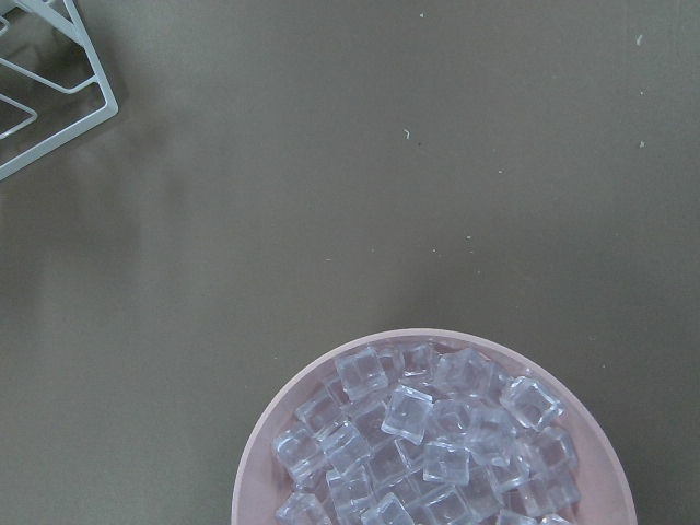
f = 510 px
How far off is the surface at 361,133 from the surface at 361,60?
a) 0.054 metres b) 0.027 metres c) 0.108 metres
a
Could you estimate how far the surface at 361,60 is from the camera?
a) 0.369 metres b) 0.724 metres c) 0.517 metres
a
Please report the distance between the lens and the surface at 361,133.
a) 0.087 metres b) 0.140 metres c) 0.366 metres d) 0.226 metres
c
